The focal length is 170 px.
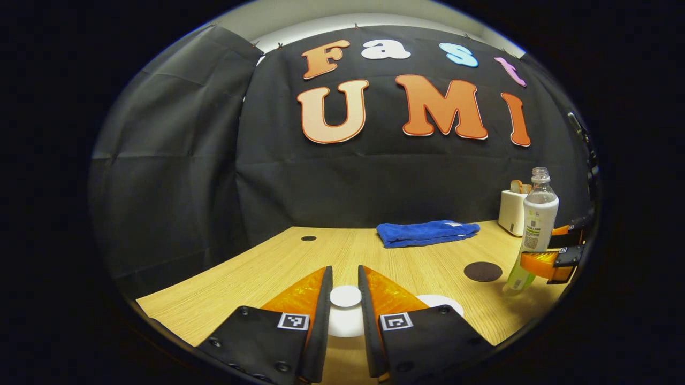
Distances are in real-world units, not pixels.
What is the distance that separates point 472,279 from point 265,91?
43.04 inches

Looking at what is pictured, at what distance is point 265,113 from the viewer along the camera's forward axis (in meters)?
0.65

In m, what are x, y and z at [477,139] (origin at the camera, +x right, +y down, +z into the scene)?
(0.525, -0.251, 0.488)

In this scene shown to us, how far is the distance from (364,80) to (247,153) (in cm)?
62.2

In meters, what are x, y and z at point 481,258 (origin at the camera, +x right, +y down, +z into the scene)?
(0.359, 0.184, 0.310)

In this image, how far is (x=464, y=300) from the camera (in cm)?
18.8

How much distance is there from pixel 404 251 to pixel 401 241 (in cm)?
4.1

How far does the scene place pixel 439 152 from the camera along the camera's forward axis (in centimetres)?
55.4

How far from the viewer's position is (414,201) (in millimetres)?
625

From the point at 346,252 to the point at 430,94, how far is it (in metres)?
0.73

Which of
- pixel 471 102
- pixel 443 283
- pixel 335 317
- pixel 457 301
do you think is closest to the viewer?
pixel 335 317

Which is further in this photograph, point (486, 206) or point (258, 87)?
point (258, 87)

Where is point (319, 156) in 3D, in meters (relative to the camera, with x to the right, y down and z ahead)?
(-0.095, -0.180, 0.665)

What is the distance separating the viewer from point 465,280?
0.25m

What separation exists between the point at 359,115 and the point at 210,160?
61.5 cm

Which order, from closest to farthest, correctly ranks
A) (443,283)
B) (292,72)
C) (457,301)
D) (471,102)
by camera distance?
(457,301) → (443,283) → (471,102) → (292,72)

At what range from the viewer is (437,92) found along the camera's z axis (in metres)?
0.49

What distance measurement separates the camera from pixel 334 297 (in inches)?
3.79

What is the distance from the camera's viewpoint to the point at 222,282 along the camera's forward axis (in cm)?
25.7

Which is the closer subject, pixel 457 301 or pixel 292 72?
pixel 457 301

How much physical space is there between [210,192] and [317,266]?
49.4cm

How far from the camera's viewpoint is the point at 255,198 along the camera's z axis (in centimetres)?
70.4

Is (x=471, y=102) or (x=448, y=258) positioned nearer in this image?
(x=448, y=258)
